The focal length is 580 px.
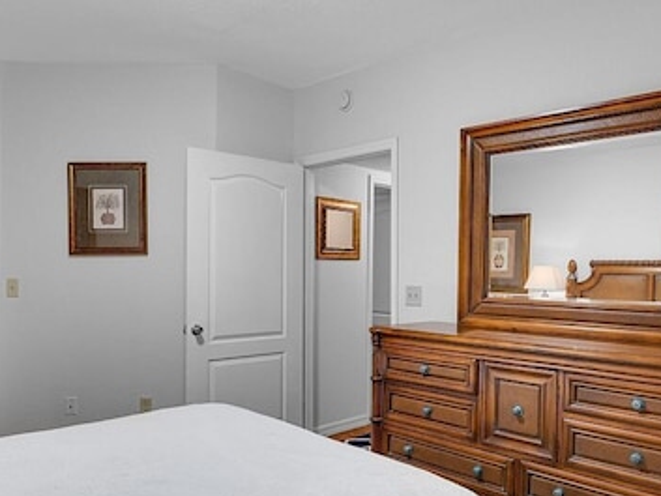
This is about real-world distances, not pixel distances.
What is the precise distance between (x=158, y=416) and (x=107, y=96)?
7.96ft

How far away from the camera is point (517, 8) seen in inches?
108

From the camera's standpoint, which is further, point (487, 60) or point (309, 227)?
point (309, 227)

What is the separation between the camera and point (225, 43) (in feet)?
11.3

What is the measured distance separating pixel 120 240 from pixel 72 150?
631 mm

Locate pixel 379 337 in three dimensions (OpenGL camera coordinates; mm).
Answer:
(237, -428, -2707)

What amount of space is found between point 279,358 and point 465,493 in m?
2.56

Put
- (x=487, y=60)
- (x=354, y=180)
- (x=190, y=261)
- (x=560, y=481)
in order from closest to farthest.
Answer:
1. (x=560, y=481)
2. (x=487, y=60)
3. (x=190, y=261)
4. (x=354, y=180)

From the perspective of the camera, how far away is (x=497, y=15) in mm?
2851

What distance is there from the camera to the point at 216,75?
3824 mm

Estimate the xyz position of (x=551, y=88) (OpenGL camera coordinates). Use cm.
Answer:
(104, 74, -268)

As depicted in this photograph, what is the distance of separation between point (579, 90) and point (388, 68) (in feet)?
4.08

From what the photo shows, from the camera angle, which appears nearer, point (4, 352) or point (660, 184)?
point (660, 184)

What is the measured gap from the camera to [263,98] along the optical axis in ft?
13.3

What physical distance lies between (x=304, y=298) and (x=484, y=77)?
1922 millimetres

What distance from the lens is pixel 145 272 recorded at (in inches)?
149

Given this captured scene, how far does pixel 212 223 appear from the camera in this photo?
3.68 meters

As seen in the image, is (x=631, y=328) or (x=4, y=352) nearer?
(x=631, y=328)

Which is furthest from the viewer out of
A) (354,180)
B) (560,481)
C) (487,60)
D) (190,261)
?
(354,180)

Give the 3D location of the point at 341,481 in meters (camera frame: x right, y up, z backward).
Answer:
(0.03, -0.60, -1.45)

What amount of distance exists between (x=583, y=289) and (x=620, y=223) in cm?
32

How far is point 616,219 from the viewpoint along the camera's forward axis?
7.72 ft

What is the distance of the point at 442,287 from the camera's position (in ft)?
10.1
